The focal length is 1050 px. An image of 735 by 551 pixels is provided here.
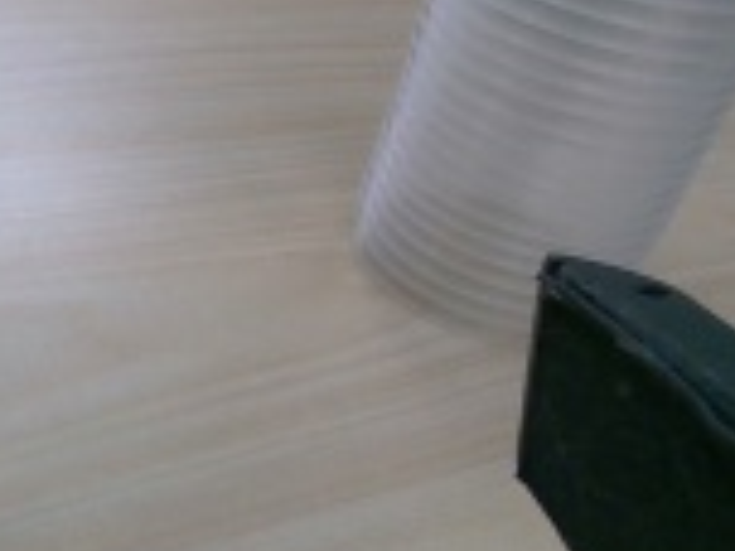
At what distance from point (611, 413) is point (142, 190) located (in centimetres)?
19.7

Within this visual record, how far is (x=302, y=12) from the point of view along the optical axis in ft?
1.310

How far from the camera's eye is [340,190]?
30.0 cm

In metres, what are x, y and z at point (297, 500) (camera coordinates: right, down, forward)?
(-0.014, 0.043, 0.203)

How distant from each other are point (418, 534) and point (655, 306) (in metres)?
0.118

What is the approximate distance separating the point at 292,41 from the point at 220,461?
20.9 centimetres

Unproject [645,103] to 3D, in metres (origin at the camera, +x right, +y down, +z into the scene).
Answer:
(0.054, -0.035, 0.230)

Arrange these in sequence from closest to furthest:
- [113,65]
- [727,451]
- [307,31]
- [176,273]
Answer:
[727,451]
[176,273]
[113,65]
[307,31]

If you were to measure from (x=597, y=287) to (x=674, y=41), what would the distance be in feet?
0.447

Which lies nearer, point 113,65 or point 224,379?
point 224,379

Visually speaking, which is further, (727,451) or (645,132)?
(645,132)

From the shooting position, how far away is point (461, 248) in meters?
0.251

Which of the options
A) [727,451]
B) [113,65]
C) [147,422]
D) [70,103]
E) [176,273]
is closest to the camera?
[727,451]

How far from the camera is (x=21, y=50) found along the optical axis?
1.038 ft

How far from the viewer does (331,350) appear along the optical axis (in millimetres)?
242

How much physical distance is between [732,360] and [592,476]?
1.6cm

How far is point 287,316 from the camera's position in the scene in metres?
0.247

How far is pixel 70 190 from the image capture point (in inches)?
10.33

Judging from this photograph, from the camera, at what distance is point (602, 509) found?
9.7cm

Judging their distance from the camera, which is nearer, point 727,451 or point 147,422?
point 727,451

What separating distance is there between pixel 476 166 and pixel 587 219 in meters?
0.027

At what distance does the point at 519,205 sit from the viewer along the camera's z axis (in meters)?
0.241

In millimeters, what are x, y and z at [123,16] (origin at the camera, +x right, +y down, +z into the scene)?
(-84, -90, 355)
